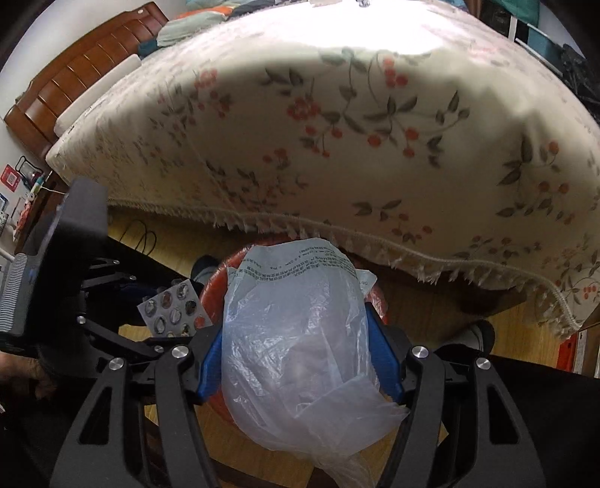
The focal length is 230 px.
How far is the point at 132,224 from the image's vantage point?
90.8 cm

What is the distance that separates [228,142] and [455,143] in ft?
0.646

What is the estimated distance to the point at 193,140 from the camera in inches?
8.36

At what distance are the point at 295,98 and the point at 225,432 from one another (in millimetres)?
739

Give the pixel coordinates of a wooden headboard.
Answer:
(86,75)

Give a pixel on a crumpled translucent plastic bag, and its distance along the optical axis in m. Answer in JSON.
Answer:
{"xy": [296, 338], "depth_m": 0.087}

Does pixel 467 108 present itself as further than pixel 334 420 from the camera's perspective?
Yes

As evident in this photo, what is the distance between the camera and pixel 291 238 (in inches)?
13.87

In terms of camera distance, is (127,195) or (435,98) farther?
(127,195)

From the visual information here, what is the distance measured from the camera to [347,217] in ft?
0.779

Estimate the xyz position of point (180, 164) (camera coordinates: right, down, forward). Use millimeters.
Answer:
(-152, -110, 262)

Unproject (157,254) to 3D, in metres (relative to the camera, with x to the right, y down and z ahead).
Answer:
(-0.544, 0.021, 0.789)

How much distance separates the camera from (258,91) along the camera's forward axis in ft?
0.472

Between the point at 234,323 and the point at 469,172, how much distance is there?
0.173 metres

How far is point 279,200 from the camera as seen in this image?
268 millimetres

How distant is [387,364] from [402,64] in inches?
6.22

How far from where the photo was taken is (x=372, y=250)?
0.263m

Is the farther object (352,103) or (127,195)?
(127,195)

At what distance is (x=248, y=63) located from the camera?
0.130 m
